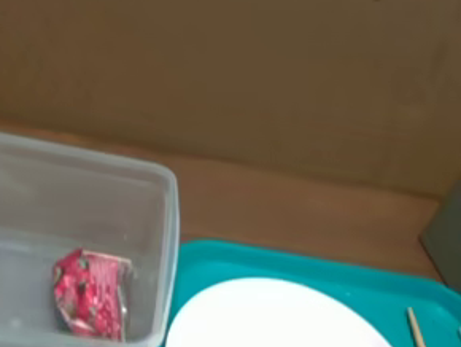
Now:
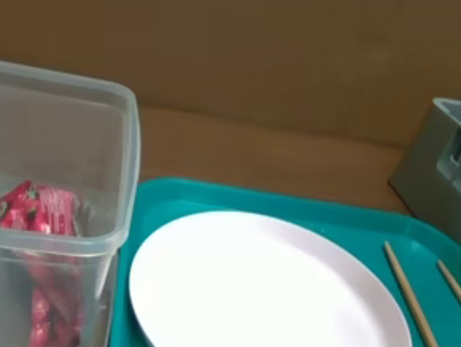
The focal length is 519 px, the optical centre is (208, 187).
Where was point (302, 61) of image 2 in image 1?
[339, 117]
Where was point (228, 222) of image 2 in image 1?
[260, 289]
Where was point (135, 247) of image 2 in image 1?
[172, 310]
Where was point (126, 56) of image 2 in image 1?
[171, 111]
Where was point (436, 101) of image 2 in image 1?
out of view
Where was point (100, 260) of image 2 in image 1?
out of view
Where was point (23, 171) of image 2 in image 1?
[75, 235]
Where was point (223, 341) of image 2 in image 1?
out of view
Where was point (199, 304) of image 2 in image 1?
out of view
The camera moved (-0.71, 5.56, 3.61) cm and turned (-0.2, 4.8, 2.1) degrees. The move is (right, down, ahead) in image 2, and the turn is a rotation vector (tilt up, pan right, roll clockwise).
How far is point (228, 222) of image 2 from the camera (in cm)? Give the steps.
Match in image 1: (260, 289)
Lens distortion: small
Without the rotation = (260, 289) rotated by (0.2, -4.8, -2.1) degrees = (220, 285)
Parallax in y = 285 - 222 = 63 px
Pixels from centre = 285 - 187 = 98 px
Depth = (focal length * move down - pixels from centre * move ahead) / parallax = (519 * 5.56 - 98 * 3.61) / 63 = (2885.64 - 353.78) / 63 = 2531.86 / 63 = 40.2 cm
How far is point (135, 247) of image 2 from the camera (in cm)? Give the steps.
Match in image 1: (172, 310)
Lens distortion: small
Without the rotation = (172, 310) rotated by (0.2, -4.8, -2.1) degrees = (133, 311)
Parallax in y = 311 - 247 = 64 px
Pixels from centre = 311 - 187 = 124 px
Depth = (focal length * move down - pixels from centre * move ahead) / parallax = (519 * 5.56 - 124 * 3.61) / 64 = (2885.64 - 447.64) / 64 = 2438 / 64 = 38.1 cm
